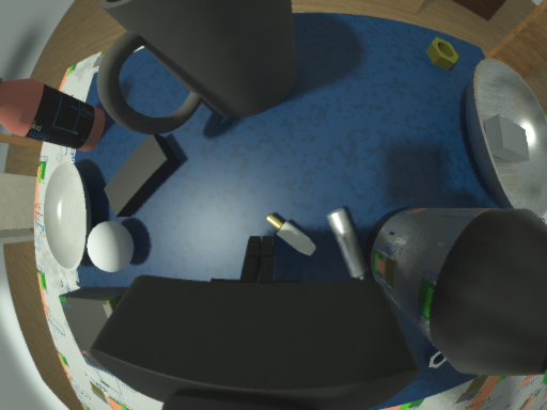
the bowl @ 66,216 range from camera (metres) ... 0.162
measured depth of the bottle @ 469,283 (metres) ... 0.036
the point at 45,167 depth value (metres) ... 0.180
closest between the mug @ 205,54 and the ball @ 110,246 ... mug
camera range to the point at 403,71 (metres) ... 0.125
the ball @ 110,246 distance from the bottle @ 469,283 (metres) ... 0.182
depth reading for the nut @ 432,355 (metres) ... 0.111
